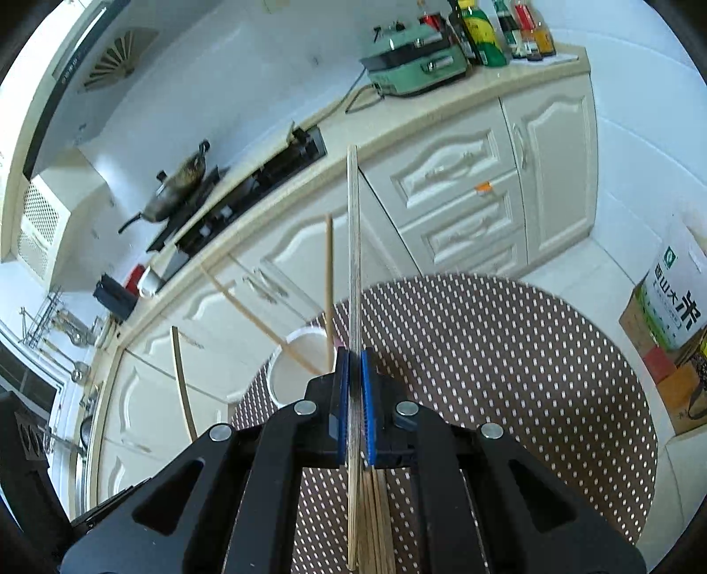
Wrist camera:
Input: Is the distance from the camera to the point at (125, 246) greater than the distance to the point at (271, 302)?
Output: Yes
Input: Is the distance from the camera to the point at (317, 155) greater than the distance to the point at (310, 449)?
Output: Yes
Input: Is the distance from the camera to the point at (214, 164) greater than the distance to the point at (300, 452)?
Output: Yes
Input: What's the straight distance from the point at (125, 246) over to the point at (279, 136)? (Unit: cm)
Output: Roughly 116.4 centimeters
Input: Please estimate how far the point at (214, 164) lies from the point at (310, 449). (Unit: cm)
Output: Roughly 125.0 centimeters
